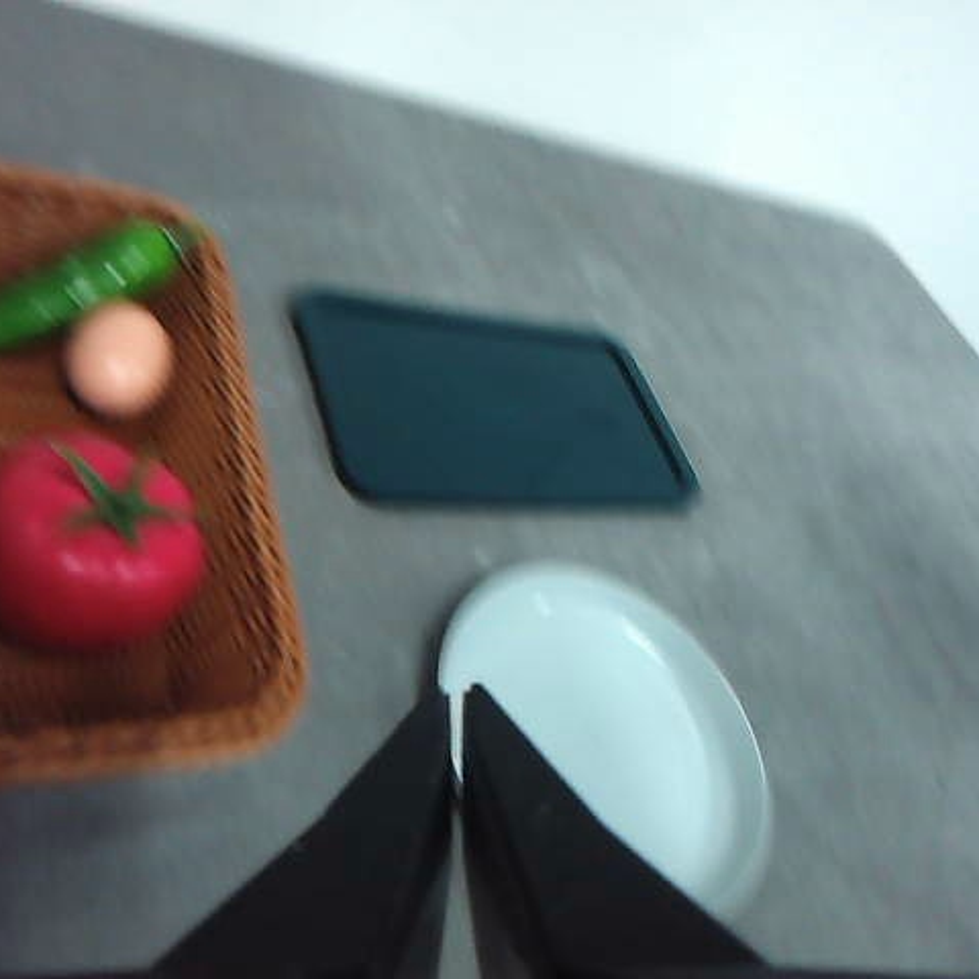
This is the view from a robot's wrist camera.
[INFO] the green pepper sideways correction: 19.2 cm left
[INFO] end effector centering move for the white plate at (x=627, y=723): 8.6 cm right / 21.0 cm down
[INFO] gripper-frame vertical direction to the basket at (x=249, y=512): down
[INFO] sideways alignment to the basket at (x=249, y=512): 8.5 cm left
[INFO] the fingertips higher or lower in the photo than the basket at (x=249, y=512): lower
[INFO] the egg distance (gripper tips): 33.3 cm
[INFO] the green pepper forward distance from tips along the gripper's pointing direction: 30.9 cm
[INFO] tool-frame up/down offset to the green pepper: 0.4 cm up
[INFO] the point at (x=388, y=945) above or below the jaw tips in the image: below
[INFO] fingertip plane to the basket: 24.0 cm
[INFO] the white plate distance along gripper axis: 30.3 cm
